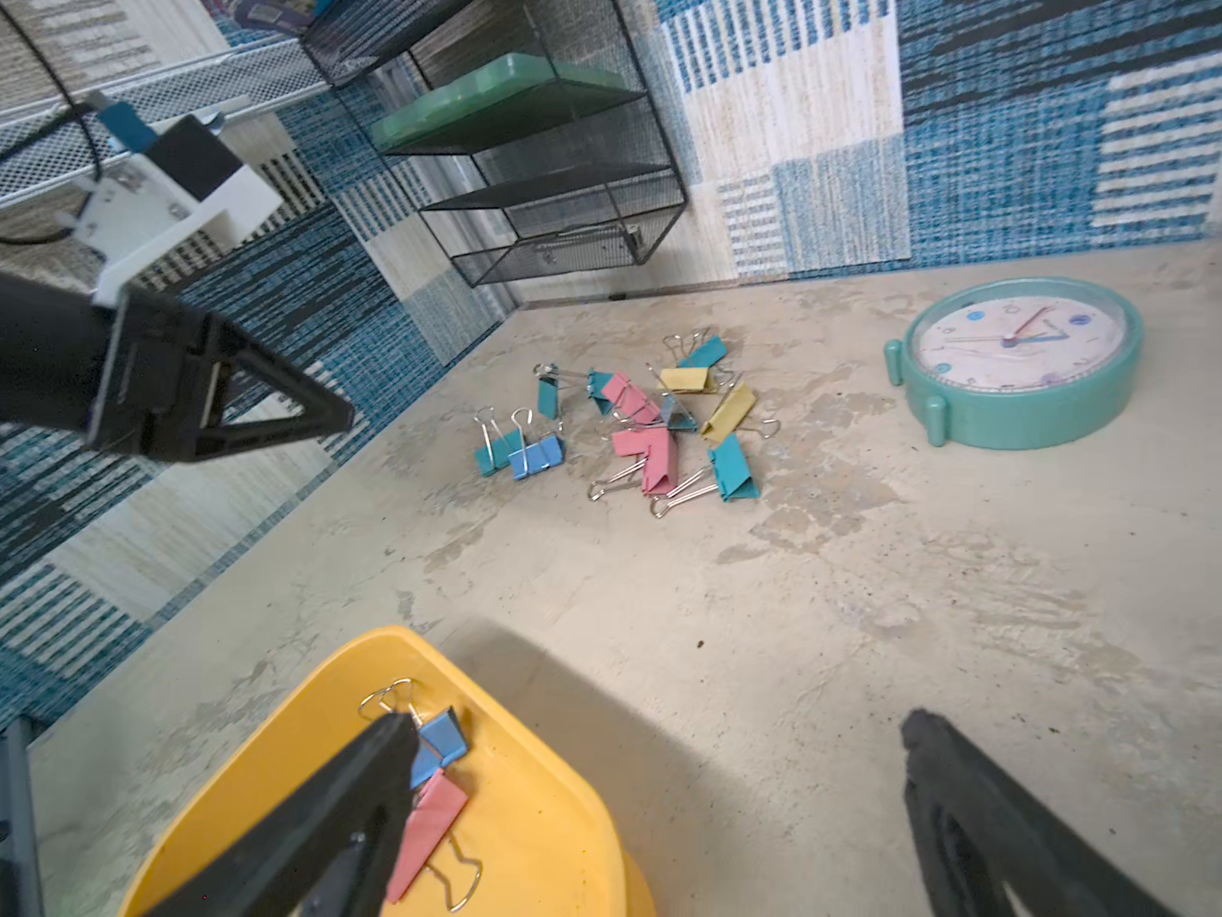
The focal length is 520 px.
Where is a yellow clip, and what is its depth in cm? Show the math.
Position in the image: (740, 399)
Edge pixels: (709, 441), (749, 388)
Span in pixels = √((749 - 709)² + (441 - 388)²) = 66 px
Physical span ≈ 5.6 cm
Depth = focal length × physical span / span in pixels = 520 × 5.6 / 66 = 44.1 cm
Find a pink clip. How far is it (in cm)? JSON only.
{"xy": [440, 800], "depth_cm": 27.6}
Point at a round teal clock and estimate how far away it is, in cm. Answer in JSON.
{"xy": [1015, 361], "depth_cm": 31.6}
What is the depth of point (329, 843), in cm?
7.2
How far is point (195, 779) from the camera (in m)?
0.372
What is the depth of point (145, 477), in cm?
57.9
